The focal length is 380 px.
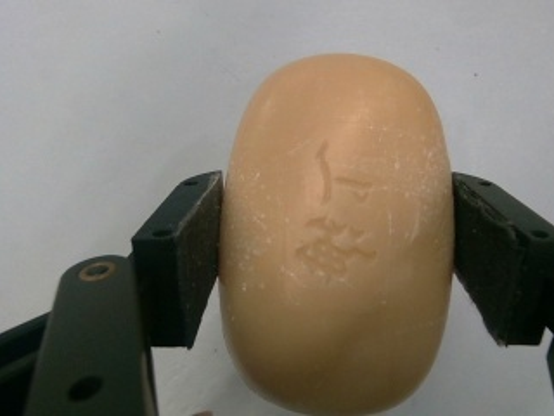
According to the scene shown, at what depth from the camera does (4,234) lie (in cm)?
16.3

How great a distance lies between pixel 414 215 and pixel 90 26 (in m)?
0.18

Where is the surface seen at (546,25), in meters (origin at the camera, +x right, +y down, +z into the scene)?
(0.124, -0.084, 0.161)

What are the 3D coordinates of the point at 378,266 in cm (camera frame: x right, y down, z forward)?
(2.1, 1.2, 7.6)

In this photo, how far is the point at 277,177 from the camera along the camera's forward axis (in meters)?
0.08

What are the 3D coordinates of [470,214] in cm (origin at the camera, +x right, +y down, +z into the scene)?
(4.5, 0.1, 8.4)

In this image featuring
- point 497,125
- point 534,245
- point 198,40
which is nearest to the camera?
point 534,245

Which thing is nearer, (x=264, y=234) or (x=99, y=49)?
(x=264, y=234)

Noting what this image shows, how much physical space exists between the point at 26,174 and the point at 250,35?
0.377 feet

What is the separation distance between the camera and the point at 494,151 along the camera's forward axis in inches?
6.01

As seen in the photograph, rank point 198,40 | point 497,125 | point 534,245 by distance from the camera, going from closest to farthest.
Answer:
point 534,245
point 497,125
point 198,40

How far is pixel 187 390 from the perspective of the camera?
0.467ft

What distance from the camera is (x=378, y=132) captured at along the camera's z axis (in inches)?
3.14

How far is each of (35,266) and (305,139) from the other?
0.14 meters

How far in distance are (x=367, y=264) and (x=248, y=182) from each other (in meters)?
0.03

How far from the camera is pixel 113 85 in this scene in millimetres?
175

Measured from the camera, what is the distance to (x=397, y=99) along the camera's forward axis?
8.3 centimetres

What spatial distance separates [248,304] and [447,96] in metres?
0.13

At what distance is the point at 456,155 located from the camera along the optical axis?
0.15 meters

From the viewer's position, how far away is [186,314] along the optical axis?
0.08 meters

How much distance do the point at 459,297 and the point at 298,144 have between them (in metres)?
0.10

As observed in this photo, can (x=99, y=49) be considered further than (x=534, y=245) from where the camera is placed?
Yes
